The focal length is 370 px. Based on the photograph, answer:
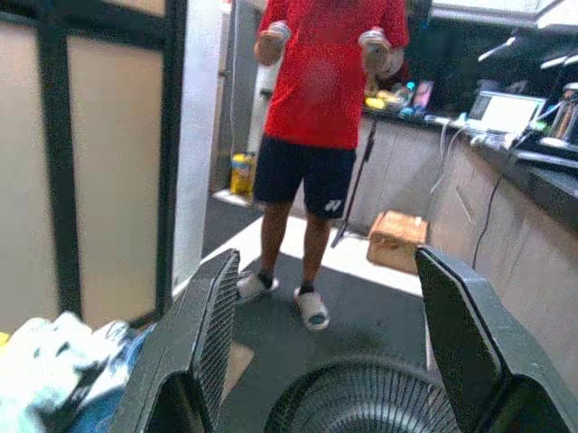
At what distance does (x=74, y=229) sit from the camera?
3.039 ft

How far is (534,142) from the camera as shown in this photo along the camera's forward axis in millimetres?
958

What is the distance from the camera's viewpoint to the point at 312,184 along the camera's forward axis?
4.357 feet

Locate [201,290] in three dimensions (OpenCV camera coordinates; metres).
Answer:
(-0.020, 0.018, 0.086)

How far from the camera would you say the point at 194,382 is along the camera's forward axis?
69 millimetres

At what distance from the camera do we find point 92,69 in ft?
2.810

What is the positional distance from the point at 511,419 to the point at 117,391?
1.354 ft

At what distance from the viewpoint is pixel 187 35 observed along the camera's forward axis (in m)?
1.061

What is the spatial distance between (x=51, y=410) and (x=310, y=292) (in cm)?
125.3

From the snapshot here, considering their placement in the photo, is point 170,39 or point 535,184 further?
point 170,39

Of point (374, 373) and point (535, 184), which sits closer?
point (374, 373)

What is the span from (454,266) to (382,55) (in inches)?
42.54

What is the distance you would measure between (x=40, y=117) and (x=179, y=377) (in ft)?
3.022

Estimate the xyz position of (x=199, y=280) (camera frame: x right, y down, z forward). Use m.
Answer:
(-0.022, 0.016, 0.089)

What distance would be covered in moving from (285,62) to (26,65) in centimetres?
72.9

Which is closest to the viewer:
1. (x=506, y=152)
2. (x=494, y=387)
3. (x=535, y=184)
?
(x=494, y=387)

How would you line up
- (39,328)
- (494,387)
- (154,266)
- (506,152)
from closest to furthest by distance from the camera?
(494,387), (39,328), (506,152), (154,266)

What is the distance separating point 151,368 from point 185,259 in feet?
4.454

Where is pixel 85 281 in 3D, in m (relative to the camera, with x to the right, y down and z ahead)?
(-0.561, 0.187, 1.001)

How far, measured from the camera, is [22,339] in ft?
1.414

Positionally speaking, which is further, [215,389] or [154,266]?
[154,266]

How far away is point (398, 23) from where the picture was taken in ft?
3.748

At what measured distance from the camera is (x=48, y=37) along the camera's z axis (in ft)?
2.472
